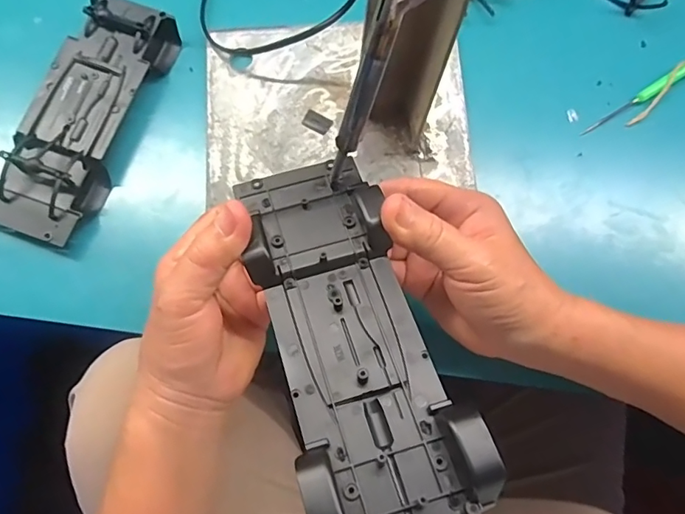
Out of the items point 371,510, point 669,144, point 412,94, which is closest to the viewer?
point 371,510

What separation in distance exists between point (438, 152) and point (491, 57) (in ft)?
0.307

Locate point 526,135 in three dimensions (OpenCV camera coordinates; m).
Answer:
(0.140, -0.092, 0.394)

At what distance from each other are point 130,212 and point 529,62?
33.0cm

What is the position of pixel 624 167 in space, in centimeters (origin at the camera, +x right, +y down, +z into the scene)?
(20.9, -6.6, 38.3)

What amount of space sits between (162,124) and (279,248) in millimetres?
195

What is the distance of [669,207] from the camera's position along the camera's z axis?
37.8 centimetres

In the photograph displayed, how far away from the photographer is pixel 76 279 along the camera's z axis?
352mm

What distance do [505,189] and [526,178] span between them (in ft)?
0.059

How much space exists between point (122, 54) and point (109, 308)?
19.2 cm

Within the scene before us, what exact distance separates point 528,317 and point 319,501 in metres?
0.147

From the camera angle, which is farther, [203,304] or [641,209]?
[641,209]

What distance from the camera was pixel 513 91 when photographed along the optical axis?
0.401 m

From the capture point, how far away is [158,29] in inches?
15.43

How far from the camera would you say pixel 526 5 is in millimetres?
421

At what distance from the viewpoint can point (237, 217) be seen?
242mm

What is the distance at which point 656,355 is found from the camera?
0.909ft

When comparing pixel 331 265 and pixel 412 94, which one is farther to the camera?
pixel 412 94

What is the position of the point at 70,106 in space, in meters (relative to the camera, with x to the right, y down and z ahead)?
(-0.200, -0.110, 0.368)

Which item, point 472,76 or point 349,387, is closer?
point 349,387

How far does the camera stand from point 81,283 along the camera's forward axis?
352mm

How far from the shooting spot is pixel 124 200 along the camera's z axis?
0.375 m

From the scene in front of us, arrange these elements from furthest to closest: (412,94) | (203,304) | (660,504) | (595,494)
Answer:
(660,504), (595,494), (412,94), (203,304)
